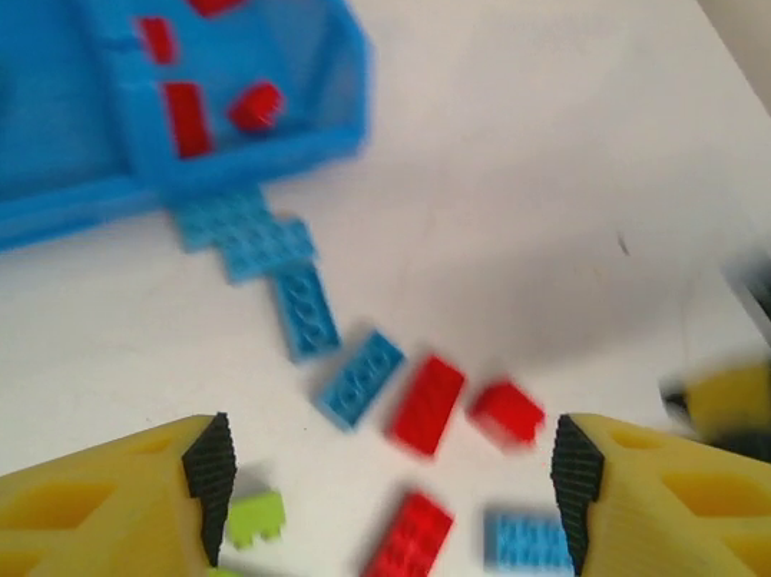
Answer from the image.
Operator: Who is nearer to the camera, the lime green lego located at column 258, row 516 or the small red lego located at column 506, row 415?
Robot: the lime green lego
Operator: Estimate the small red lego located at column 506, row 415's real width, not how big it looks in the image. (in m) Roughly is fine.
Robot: 0.05 m
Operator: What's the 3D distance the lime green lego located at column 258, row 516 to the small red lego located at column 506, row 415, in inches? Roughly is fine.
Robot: 7 in
